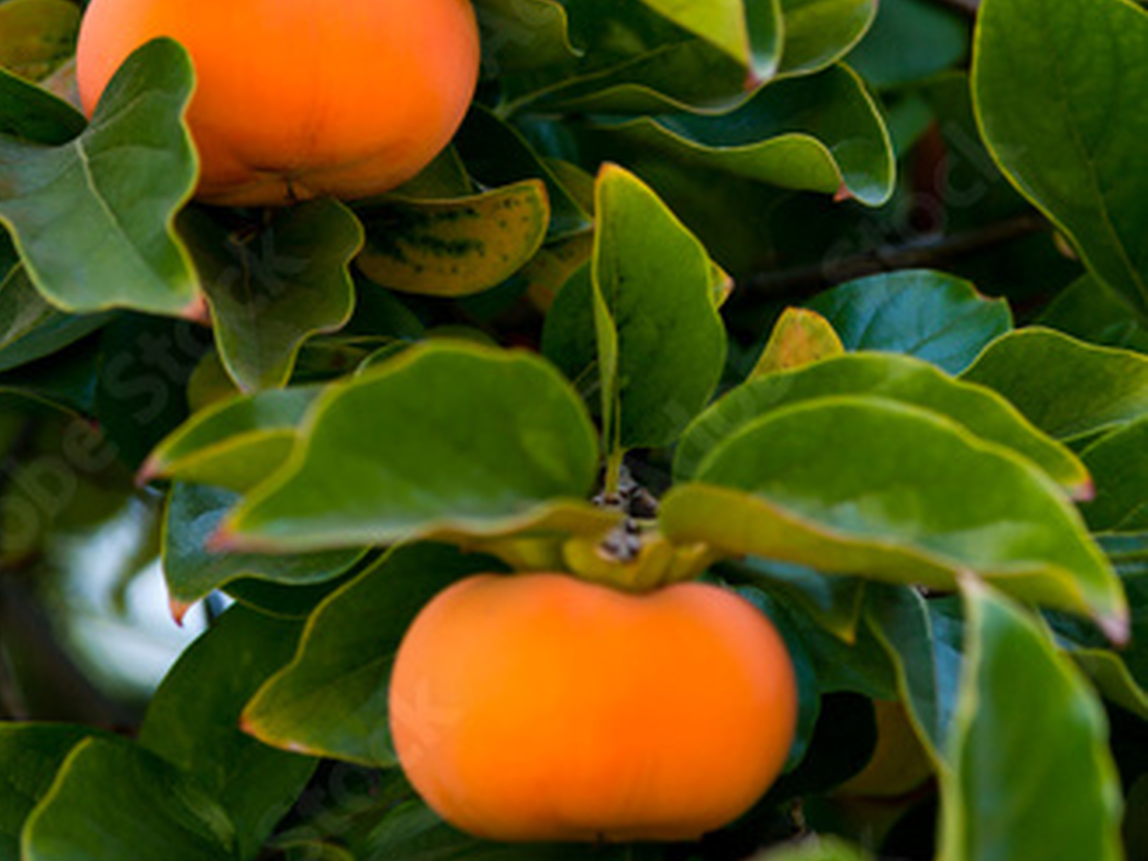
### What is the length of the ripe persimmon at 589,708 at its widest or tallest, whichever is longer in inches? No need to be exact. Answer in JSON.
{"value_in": 3}

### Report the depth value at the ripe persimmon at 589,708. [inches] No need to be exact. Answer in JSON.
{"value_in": 21}

